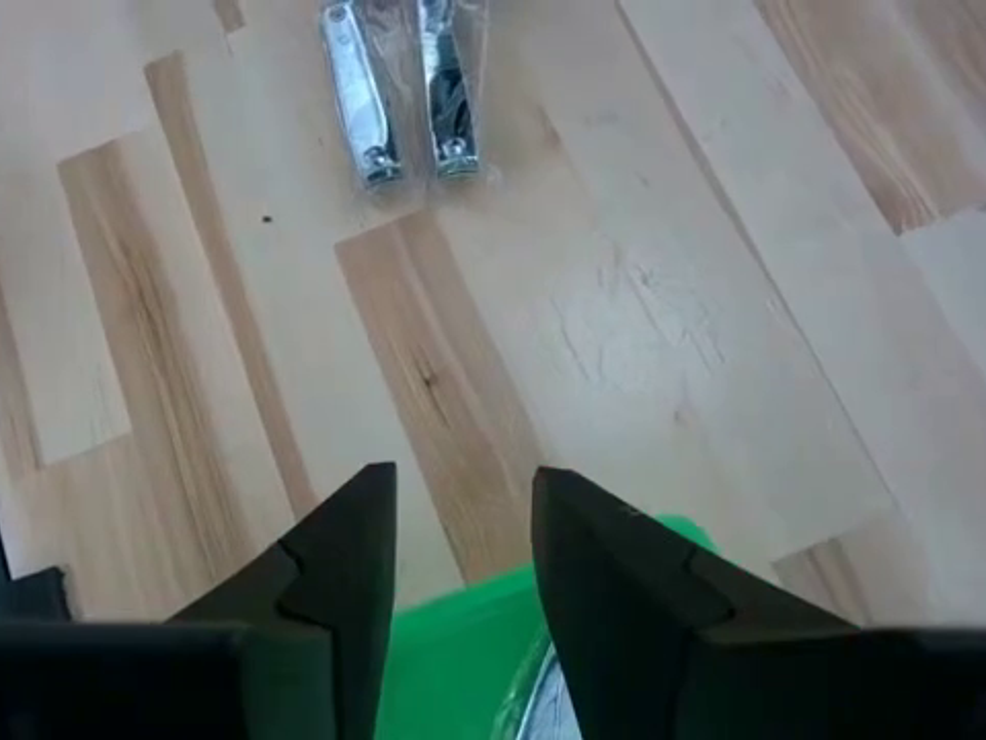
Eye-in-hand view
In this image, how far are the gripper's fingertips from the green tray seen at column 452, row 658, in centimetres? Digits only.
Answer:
11.7
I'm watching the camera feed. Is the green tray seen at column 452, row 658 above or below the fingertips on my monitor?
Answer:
below
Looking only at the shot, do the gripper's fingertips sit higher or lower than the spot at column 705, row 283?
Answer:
lower
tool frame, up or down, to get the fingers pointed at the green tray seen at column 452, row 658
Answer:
down
